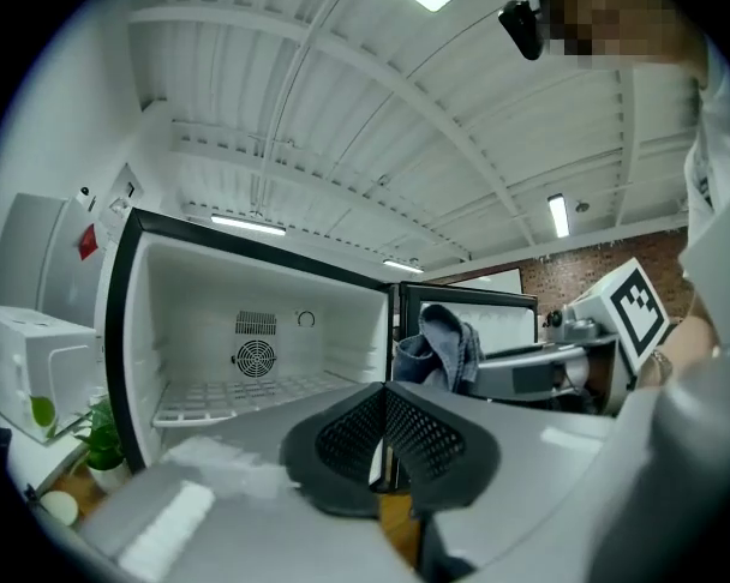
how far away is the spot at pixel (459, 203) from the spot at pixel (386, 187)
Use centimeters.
They're about 111.7 cm apart.
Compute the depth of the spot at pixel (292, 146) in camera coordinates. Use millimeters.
Around 1625 mm.
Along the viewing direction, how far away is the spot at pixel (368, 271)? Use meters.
It's 4.299 m away.
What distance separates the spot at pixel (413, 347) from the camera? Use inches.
6.1 in.
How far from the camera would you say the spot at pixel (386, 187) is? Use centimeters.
The camera is 223.9 cm from the spot at pixel (386, 187).
